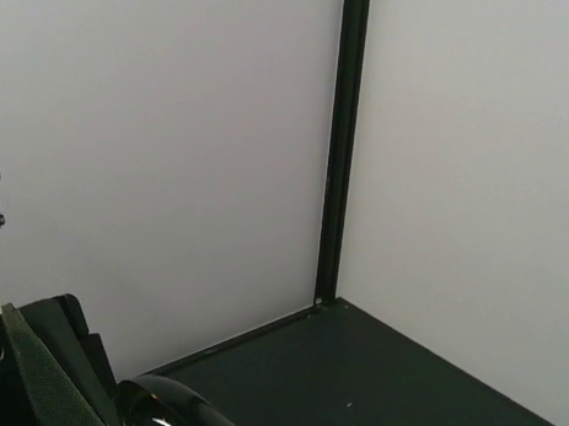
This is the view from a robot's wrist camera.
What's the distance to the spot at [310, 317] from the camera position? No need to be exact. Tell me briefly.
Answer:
Approximately 93 cm.
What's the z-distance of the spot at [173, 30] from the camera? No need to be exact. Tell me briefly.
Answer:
Close to 67 cm.
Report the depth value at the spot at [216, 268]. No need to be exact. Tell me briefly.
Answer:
The camera is 85 cm from the spot at [216, 268].
